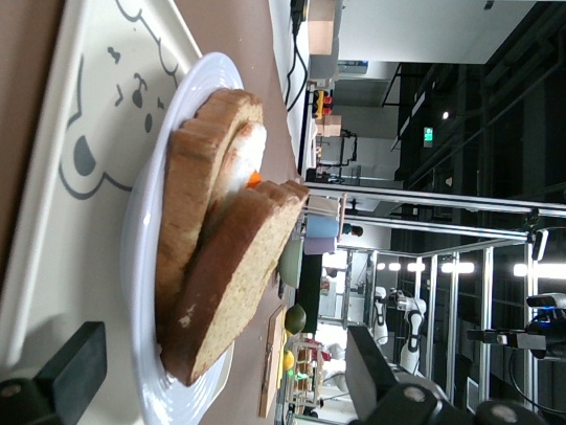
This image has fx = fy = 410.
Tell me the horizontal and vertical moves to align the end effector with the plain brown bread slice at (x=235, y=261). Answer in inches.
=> Right: 0.1 inches; up: 1.2 inches.
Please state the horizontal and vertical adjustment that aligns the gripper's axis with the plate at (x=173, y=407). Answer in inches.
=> Left: 1.2 inches; down: 2.0 inches.
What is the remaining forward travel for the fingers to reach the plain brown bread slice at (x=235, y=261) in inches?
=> 0.8 inches.
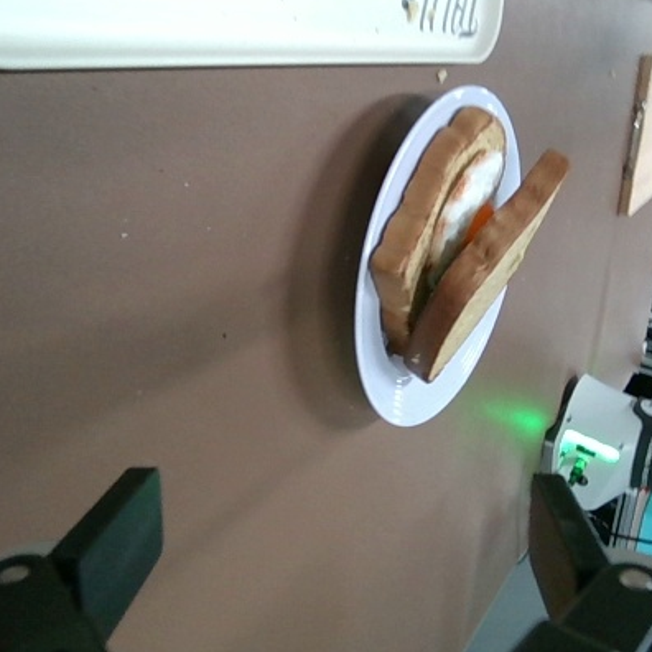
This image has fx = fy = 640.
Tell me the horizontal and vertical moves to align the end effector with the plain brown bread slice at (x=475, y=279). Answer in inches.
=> Right: 2.2 inches; up: 1.6 inches.
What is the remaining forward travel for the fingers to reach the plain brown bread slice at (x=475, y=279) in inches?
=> 6.9 inches.
